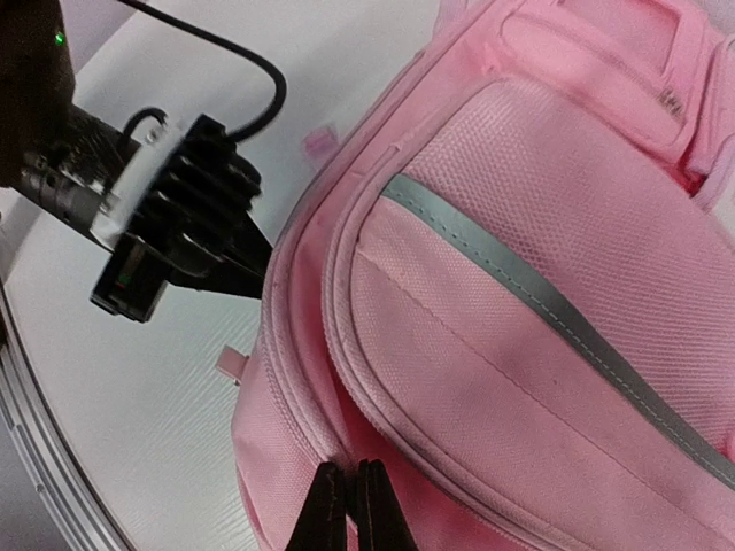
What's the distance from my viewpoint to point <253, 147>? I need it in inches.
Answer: 13.0
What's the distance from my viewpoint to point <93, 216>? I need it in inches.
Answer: 6.1
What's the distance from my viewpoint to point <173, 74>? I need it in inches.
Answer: 14.6
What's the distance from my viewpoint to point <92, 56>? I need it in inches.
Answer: 16.6
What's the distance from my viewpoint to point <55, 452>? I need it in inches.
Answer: 12.6
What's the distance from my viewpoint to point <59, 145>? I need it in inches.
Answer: 5.5
